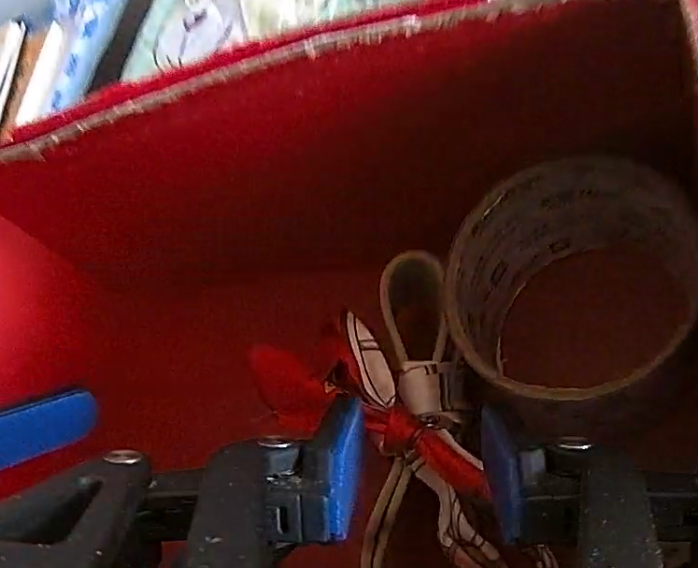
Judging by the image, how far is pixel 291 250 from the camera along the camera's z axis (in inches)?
11.78

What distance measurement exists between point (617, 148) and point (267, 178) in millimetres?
121

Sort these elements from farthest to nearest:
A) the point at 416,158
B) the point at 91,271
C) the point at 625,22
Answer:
the point at 91,271 → the point at 416,158 → the point at 625,22

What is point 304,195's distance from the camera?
256 mm

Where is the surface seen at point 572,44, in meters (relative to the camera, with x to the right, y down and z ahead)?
(0.059, -0.064, 0.172)

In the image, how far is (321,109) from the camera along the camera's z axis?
210mm

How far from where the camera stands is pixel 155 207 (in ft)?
0.903

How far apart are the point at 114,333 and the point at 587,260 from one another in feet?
0.790

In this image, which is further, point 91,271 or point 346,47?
point 91,271

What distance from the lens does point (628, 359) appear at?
23.8 cm

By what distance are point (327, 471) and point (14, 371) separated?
246 mm

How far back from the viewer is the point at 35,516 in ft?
0.258

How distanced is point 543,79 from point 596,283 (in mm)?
99

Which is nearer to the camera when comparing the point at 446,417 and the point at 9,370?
the point at 446,417

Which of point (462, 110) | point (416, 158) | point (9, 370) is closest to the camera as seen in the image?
point (462, 110)

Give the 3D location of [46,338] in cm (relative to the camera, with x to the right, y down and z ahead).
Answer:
(-14.8, 2.8, 31.8)

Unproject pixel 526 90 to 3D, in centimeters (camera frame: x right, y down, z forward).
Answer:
(5.1, -5.6, 19.1)

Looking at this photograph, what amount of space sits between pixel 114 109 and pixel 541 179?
0.474 feet

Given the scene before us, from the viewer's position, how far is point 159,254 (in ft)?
1.039

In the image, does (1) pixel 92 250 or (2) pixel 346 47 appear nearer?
(2) pixel 346 47

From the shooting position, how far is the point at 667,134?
7.78 inches

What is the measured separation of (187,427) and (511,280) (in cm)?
16.3

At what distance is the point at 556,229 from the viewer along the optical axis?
0.248m
